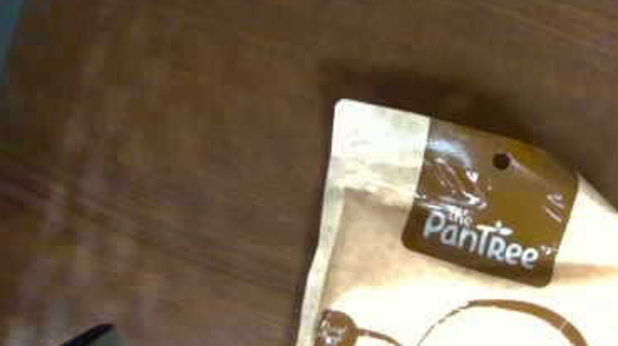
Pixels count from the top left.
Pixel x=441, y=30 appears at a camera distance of 26.5 centimetres.
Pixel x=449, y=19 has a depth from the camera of 26.5 centimetres.
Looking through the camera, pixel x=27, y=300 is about 30.5 centimetres away.
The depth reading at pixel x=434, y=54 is 26.6 centimetres.
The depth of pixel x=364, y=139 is 25.8 centimetres.
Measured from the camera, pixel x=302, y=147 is 27.8 centimetres away.
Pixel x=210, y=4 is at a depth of 28.8 centimetres.
